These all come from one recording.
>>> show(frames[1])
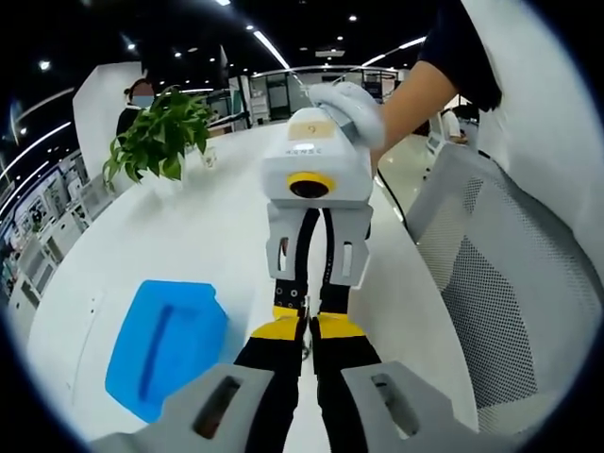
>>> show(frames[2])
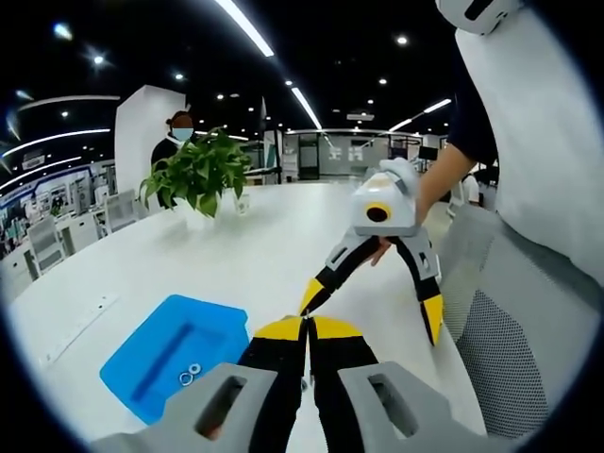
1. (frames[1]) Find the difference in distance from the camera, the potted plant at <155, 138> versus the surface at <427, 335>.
7.6 inches
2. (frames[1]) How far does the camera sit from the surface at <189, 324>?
7.7 inches
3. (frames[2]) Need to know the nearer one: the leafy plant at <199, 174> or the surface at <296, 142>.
The leafy plant at <199, 174>
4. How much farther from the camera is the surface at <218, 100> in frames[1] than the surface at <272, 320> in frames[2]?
149.1 inches
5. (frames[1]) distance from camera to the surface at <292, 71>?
163.9 inches
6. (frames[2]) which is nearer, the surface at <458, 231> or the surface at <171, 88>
The surface at <458, 231>
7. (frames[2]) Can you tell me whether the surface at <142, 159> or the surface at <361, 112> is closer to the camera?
The surface at <142, 159>
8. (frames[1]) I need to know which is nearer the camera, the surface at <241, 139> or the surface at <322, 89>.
The surface at <322, 89>
